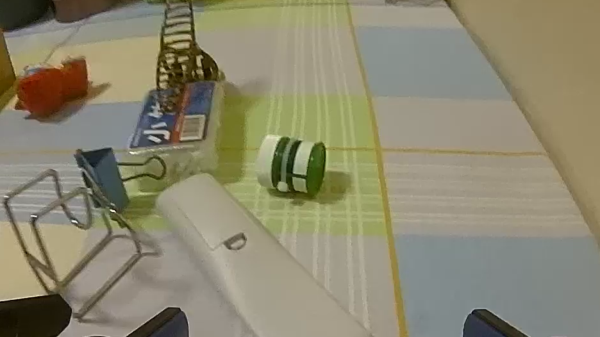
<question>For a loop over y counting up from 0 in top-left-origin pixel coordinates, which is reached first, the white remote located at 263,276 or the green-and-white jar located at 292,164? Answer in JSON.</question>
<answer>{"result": "the green-and-white jar"}</answer>
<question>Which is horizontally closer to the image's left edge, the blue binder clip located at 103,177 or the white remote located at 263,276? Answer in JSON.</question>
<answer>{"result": "the blue binder clip"}</answer>
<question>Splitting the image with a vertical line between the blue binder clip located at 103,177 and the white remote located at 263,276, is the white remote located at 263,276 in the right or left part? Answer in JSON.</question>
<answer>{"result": "right"}</answer>
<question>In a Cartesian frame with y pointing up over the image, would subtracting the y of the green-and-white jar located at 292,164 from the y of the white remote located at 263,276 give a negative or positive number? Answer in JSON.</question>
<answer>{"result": "negative"}</answer>
